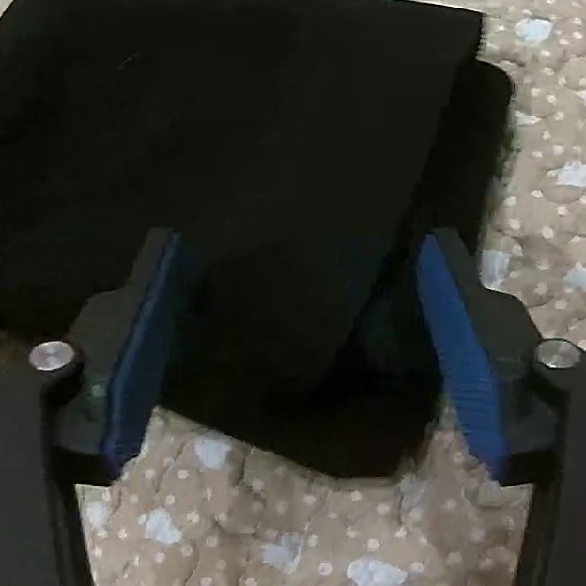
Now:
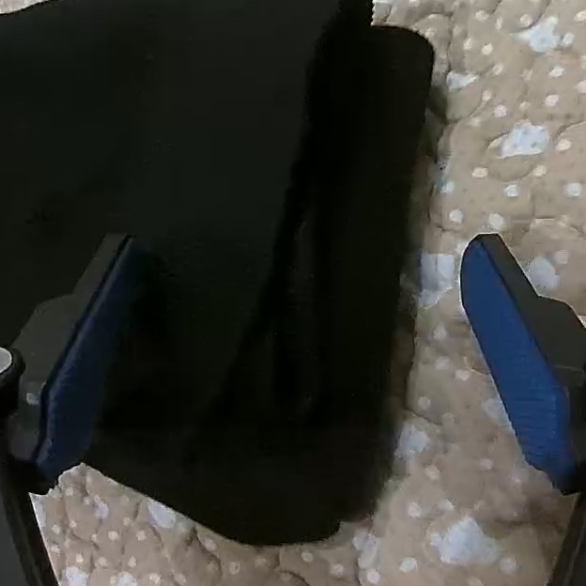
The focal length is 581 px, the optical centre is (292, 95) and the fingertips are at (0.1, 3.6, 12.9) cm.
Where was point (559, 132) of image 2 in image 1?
out of view
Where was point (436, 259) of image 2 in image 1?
[493, 255]
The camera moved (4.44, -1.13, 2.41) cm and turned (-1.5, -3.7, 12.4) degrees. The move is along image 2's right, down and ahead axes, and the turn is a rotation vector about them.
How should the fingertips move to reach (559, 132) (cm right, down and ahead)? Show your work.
In image 1: out of view, so can't triangulate
Estimated depth ≈ 13.1 cm
Right of the camera ≈ 6.5 cm
Down from the camera ≈ 0.9 cm
Offset = (right, down, depth) - fingertips = (6.5, 0.9, 13.1) - (0.1, 3.6, 12.9) = (6.4, -2.7, 0.2) cm
Would closing now pinch that exact spot? no
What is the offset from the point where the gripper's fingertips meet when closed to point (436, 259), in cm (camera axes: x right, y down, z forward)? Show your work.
In image 1: (493, 255)
Lens distortion: too large to triangulate
Estimated depth ≈ 13.3 cm
Right of the camera ≈ 3.5 cm
Down from the camera ≈ 4.0 cm
Offset = (right, down, depth) - fingertips = (3.5, 4.0, 13.3) - (0.1, 3.6, 12.9) = (3.4, 0.4, 0.4) cm
Would closing now pinch that exact spot? maybe
